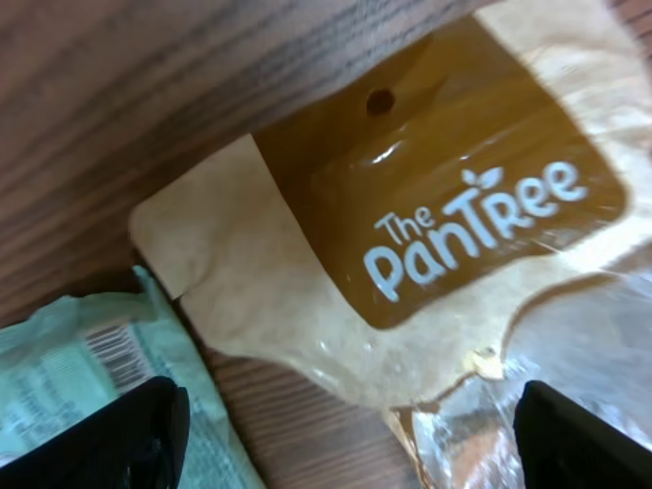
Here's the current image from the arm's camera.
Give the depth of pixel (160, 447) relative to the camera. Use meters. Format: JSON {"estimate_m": 0.089}
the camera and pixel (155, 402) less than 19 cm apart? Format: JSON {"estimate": true}
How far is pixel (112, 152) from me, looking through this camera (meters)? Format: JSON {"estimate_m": 0.143}
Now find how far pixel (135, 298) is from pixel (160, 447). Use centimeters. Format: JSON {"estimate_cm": 7.4}
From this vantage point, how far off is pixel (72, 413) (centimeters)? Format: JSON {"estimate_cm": 14.4}
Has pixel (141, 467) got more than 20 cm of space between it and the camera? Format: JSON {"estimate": false}
